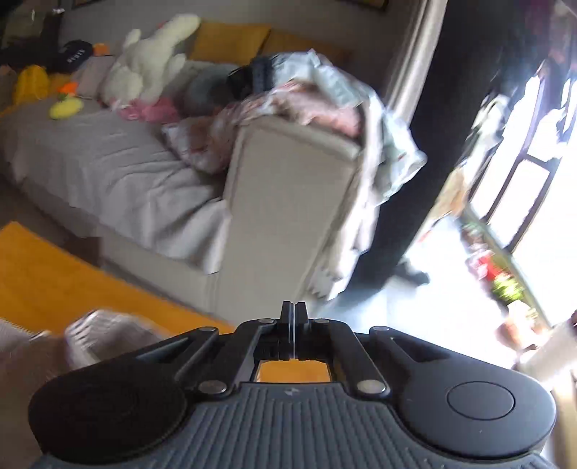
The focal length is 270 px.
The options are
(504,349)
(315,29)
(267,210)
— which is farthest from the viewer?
(504,349)

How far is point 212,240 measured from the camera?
583 mm

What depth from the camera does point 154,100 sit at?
94.5cm

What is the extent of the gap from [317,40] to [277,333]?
1.355 meters

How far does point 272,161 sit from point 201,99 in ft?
2.312

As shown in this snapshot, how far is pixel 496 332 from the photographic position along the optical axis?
49.80 inches

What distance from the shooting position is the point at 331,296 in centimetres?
106.0

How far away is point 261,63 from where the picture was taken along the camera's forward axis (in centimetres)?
43.8

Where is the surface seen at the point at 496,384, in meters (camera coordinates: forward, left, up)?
(0.044, -0.050, -0.034)

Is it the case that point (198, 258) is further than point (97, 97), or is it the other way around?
point (97, 97)

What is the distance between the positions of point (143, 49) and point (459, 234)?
10.041ft

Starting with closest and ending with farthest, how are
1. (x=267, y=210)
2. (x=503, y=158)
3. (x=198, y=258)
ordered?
(x=267, y=210) < (x=198, y=258) < (x=503, y=158)

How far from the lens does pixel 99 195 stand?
62.9 centimetres

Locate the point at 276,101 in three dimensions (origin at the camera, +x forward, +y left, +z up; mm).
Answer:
(489, 30, 286)

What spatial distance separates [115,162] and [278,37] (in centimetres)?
93.1

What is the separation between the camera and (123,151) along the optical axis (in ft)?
2.137

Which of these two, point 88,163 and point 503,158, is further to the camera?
point 503,158

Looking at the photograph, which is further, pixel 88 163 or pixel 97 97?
pixel 97 97

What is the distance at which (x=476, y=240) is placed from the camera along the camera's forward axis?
2.277m

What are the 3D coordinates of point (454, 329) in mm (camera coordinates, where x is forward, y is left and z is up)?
(1178, -859, -452)

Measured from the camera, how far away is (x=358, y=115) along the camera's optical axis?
0.511 m

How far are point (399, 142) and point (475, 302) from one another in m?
1.436

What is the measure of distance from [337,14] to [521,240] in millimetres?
2441
